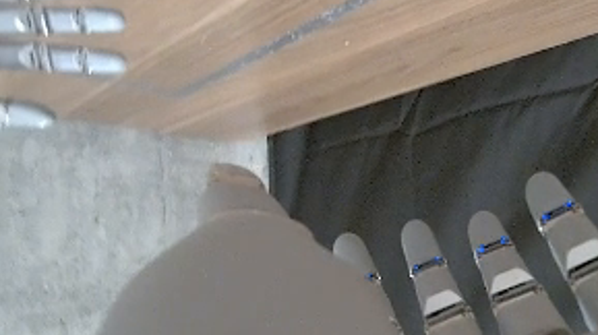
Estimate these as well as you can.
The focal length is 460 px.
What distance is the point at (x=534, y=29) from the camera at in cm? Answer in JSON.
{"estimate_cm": 50.2}

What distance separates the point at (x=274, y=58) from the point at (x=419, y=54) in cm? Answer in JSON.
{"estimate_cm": 16.6}

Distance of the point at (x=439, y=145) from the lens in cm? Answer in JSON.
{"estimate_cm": 65.1}

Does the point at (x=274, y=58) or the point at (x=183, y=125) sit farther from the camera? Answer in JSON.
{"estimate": "point at (x=183, y=125)"}

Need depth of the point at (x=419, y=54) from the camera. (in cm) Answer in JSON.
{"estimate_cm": 55.2}

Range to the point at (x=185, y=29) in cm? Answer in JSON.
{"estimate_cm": 49.1}

